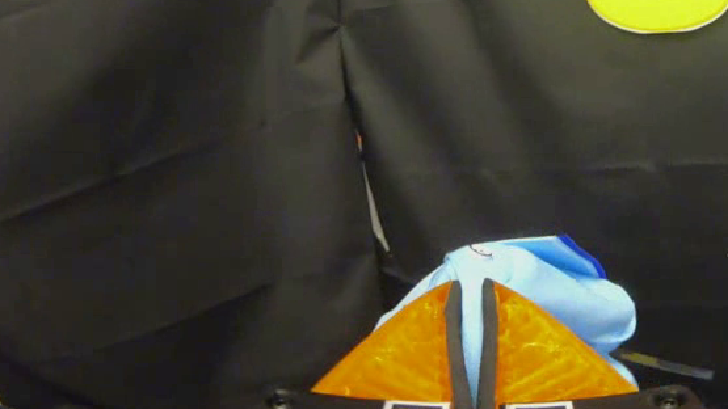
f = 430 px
What distance separates the spot at (207, 185) from the camera?
[1] 44.9 cm
[2] 80.7 cm
Answer:
[2] 80.7 cm
Camera-to-spot at (360, 367) range?
[1] 3.2 cm
[2] 10.3 cm
[3] 5.7 cm
[4] 1.8 cm
Answer:
[2] 10.3 cm
Please tell me the depth of the spot at (214, 317) as seen from the camera.
[1] 334.0 cm
[2] 45.3 cm
[3] 88.2 cm
[4] 171.6 cm
Answer:
[3] 88.2 cm
